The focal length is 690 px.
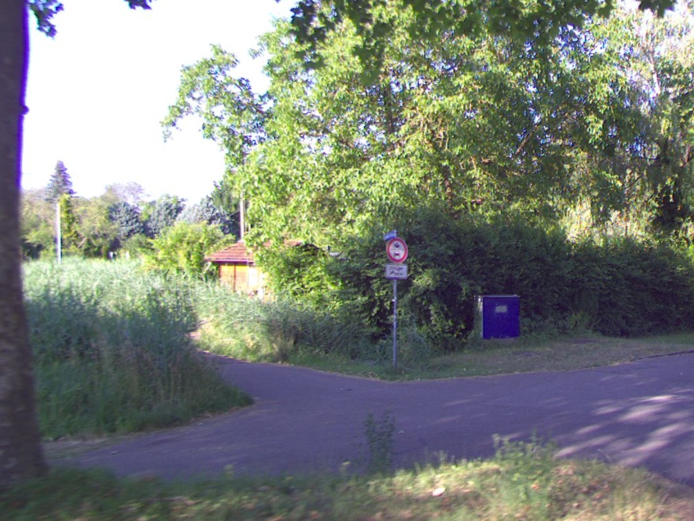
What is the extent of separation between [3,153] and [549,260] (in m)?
17.7

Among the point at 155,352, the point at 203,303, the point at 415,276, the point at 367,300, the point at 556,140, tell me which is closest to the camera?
the point at 155,352

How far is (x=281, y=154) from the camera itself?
66.1ft

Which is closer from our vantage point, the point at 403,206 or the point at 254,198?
the point at 403,206

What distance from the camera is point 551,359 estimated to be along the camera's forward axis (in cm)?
1579

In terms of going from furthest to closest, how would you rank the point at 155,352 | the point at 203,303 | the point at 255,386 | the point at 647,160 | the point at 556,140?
the point at 556,140, the point at 647,160, the point at 203,303, the point at 255,386, the point at 155,352

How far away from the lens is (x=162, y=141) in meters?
24.6

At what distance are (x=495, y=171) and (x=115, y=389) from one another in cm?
1671

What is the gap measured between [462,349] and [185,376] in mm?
8190

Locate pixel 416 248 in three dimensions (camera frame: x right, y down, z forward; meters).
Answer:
(1.82, -0.30, 17.75)

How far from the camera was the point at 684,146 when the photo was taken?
2854cm

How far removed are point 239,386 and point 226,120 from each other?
12.1 m

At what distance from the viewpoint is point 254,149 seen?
23.6 metres

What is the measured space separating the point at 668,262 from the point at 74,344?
20324 millimetres

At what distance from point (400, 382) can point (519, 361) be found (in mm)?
3464

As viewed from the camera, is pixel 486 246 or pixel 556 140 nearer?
pixel 486 246

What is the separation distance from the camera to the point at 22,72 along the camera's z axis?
16.6ft

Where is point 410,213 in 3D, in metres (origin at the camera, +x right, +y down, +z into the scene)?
(1.76, -1.26, 18.76)

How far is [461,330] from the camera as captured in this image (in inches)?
744

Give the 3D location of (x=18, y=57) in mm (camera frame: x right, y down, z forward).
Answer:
(-2171, -1311, 5011)

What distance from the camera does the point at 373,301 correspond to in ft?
66.4

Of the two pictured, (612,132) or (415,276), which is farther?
(612,132)

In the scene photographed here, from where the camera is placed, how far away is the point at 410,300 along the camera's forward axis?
1833cm
